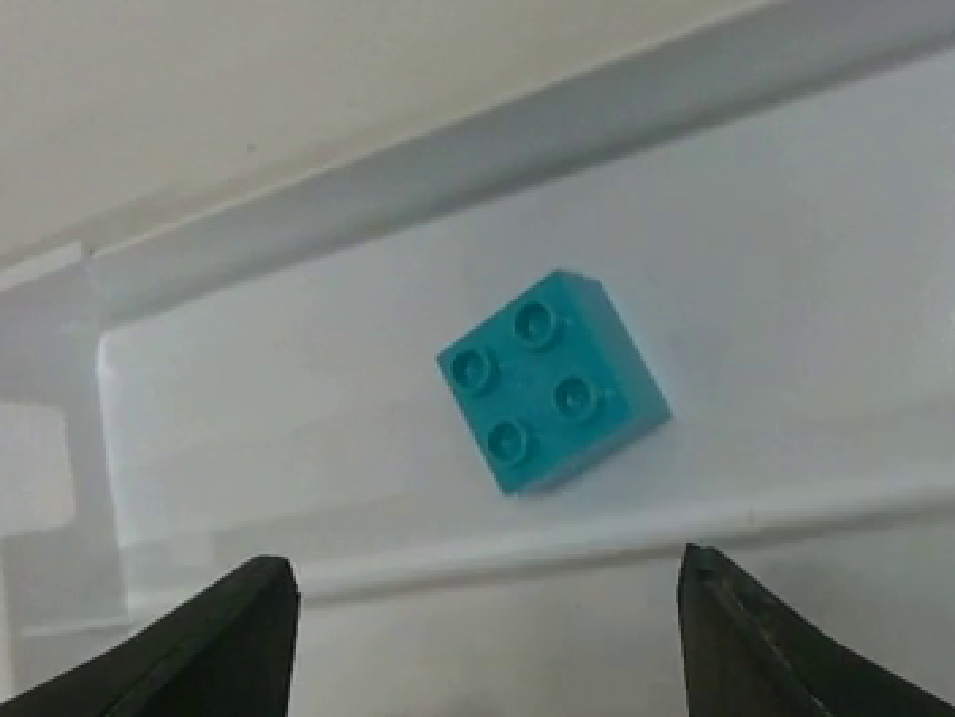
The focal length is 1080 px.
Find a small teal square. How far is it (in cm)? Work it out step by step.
Location: (552, 381)
Opposite edges: (466, 426), (631, 337)
Span in pixels = sqrt((631 - 466)^2 + (426 - 337)^2) = 187 px
True span: about 3.5 cm
Distance = focal length * true span / span in pixels = 1080 * 3.5 / 187 = 20.2 cm
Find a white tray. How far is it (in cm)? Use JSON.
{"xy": [948, 237], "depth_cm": 18.3}
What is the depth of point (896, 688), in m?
0.094
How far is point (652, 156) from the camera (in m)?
0.208
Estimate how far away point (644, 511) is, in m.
0.209
